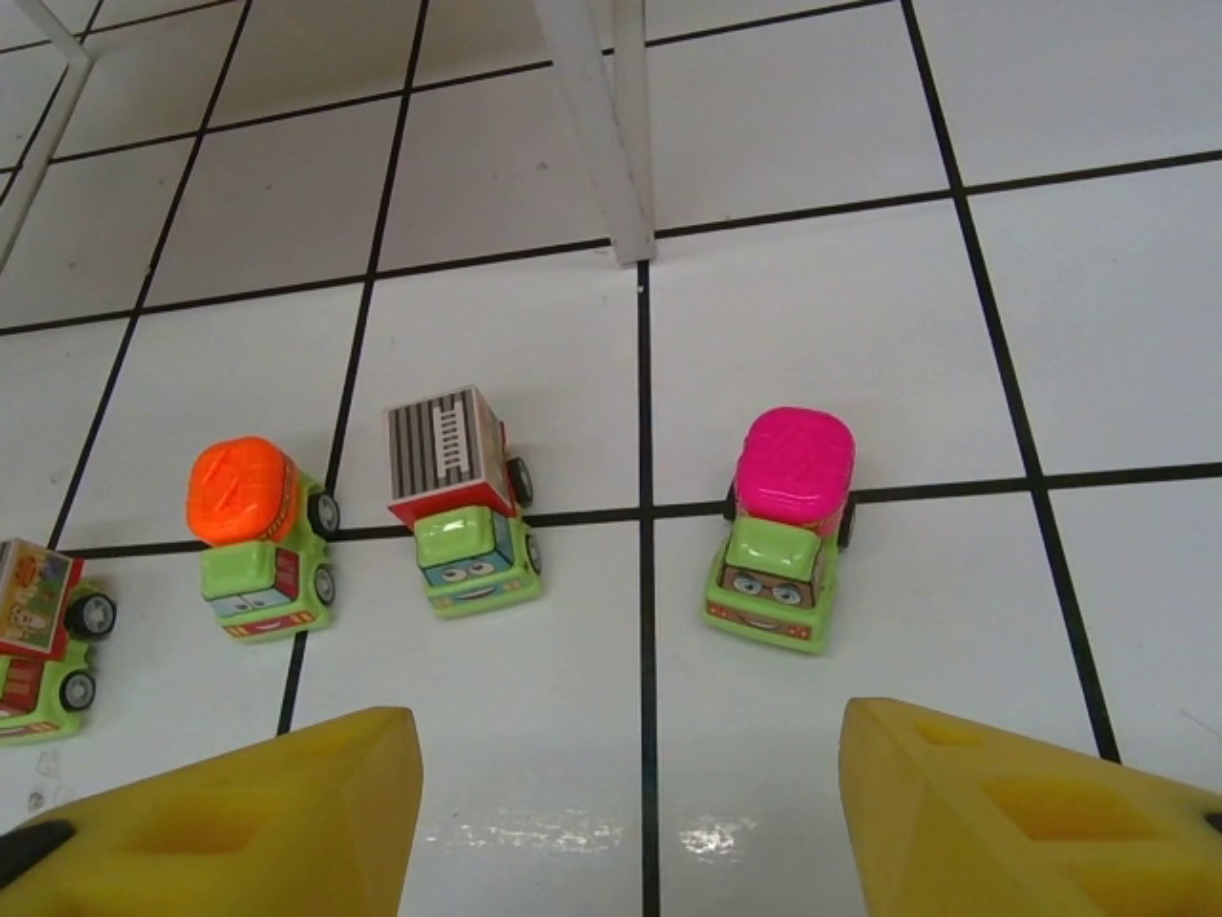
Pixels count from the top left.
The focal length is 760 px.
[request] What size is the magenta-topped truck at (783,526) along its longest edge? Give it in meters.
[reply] 0.056
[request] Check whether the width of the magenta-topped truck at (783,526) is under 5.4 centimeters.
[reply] Yes.
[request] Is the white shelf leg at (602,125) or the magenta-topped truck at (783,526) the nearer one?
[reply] magenta-topped truck
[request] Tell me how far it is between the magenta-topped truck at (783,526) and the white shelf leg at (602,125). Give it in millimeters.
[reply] 114
